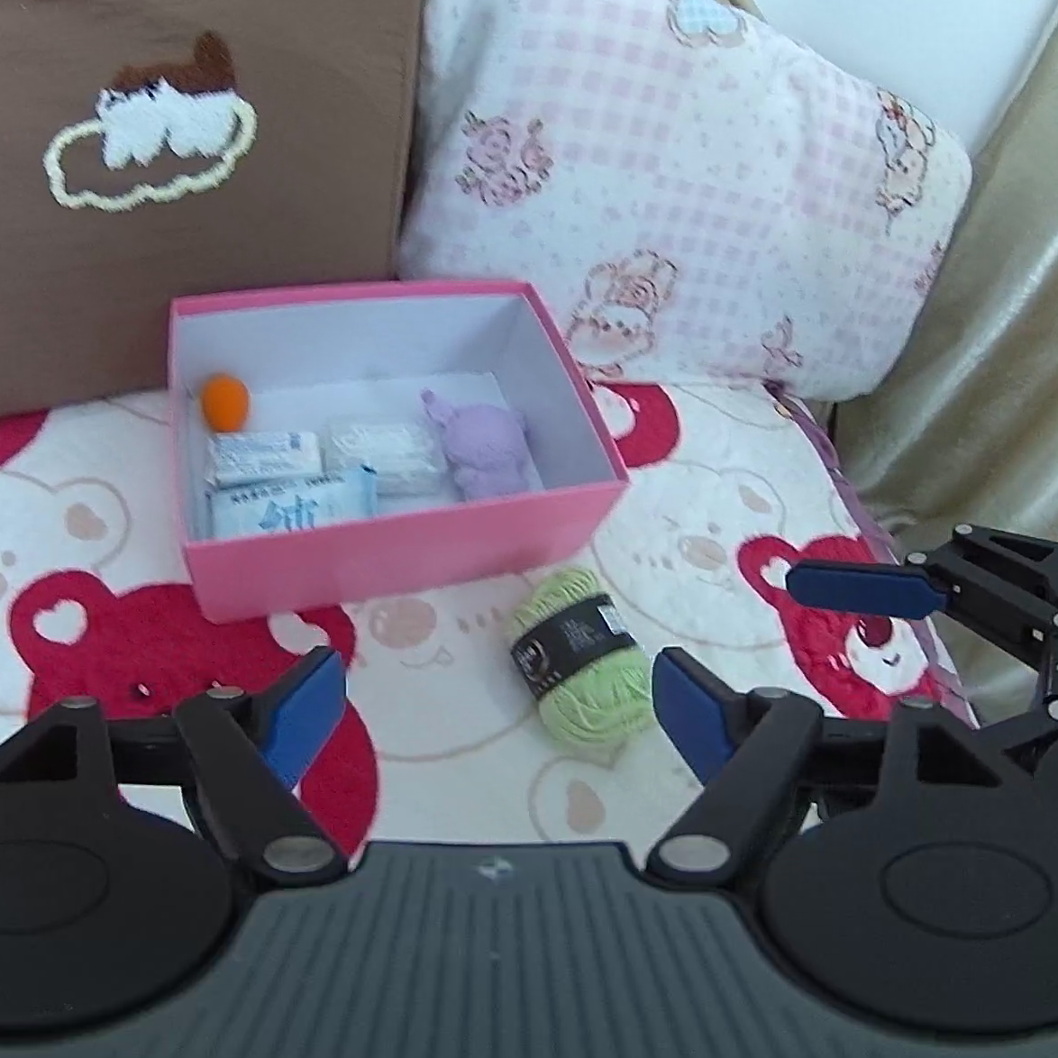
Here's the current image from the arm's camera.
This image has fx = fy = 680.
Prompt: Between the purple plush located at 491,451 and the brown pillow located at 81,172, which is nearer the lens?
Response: The brown pillow

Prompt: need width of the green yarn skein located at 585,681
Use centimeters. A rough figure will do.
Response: 7 centimeters

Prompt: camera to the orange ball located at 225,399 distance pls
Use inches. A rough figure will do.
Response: 19 inches

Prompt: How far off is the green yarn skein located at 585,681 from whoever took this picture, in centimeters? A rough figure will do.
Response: 40 centimeters

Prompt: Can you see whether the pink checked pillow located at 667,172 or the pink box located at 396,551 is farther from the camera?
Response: The pink checked pillow

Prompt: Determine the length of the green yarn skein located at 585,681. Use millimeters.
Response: 115 millimeters

